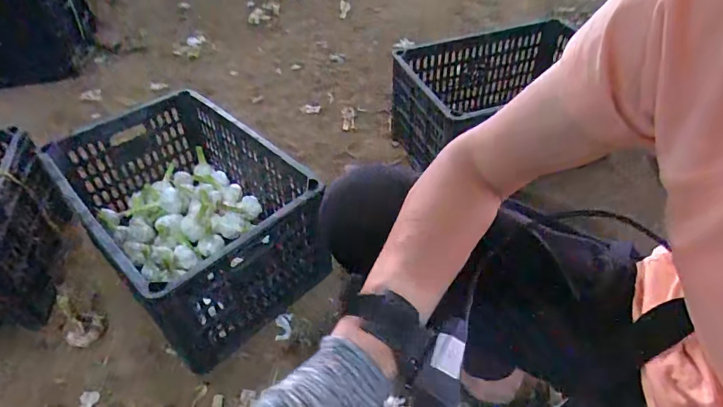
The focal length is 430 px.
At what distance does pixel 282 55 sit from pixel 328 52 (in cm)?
17.3

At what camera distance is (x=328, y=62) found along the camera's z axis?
1235mm

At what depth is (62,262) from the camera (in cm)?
74.4

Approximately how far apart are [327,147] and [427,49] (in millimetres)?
317

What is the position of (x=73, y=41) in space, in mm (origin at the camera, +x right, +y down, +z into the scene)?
(-826, -464, 1241)

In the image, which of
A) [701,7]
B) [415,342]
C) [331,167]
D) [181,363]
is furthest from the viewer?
[331,167]

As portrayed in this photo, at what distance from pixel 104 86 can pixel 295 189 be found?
92.7 centimetres

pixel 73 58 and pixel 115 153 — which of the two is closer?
pixel 115 153

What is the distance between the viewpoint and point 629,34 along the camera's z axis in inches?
9.46

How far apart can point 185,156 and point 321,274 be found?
0.429 m

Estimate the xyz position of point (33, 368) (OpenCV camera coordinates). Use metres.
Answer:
(-0.529, 0.265, 0.697)

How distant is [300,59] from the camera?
126.5 cm

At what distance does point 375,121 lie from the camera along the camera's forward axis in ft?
3.664

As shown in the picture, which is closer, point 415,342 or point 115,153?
point 415,342

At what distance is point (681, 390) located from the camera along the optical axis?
1.106 ft

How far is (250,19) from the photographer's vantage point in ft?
4.621

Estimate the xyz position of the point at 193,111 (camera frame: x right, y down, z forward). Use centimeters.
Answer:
(-33.1, -18.1, 85.3)

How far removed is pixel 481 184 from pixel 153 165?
747 mm

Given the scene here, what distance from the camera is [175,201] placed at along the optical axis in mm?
788

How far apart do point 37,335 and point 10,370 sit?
0.195 ft

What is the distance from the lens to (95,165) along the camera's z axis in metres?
0.811

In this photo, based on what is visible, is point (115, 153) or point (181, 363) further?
point (115, 153)

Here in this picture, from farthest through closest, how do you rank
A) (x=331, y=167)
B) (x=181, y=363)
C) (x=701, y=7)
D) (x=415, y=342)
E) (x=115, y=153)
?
1. (x=331, y=167)
2. (x=115, y=153)
3. (x=181, y=363)
4. (x=415, y=342)
5. (x=701, y=7)
